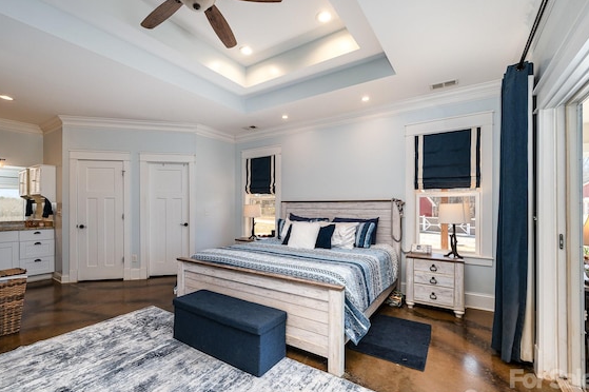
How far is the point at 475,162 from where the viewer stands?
344cm

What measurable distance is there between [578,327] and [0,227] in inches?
274

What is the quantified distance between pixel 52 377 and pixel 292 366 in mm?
1684

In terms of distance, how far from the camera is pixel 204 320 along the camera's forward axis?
2.16m

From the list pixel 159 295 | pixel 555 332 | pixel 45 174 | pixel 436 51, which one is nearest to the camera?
pixel 555 332

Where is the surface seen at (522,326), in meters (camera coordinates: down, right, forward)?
(0.97, 1.69, 2.13)

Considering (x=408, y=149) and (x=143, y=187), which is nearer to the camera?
(x=408, y=149)

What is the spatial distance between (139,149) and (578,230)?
5.31 m

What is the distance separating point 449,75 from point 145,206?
4.67m

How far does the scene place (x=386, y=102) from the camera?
393 cm

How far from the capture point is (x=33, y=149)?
4.71 metres

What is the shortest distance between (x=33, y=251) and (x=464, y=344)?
19.2 feet

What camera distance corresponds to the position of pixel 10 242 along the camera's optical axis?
3.92 metres

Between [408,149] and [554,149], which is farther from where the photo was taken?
[408,149]

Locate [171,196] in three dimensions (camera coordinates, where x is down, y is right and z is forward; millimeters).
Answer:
(16, -2173, 4804)

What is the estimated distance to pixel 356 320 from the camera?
2.15 m

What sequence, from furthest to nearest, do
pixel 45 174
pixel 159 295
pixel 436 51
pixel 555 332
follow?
1. pixel 45 174
2. pixel 159 295
3. pixel 436 51
4. pixel 555 332

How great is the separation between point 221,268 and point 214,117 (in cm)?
272

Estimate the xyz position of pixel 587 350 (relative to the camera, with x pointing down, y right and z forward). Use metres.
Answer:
(1.01, 1.90, 1.88)

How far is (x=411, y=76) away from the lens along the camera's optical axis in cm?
318

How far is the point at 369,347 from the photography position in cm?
238

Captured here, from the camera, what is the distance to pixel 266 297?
7.64 feet

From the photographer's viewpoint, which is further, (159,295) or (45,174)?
(45,174)
